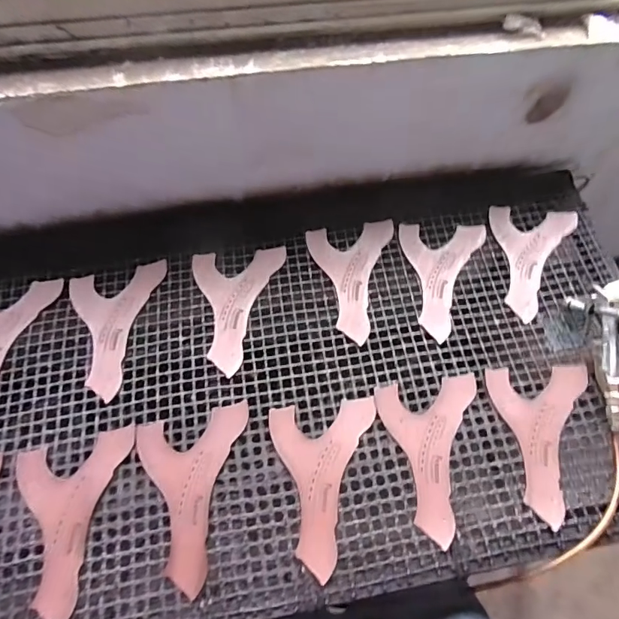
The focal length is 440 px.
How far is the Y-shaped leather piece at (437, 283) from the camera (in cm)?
72.3
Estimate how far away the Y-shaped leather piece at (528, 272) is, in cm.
73.6
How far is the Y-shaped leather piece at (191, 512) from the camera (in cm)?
57.1
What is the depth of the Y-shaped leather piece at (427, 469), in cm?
60.3
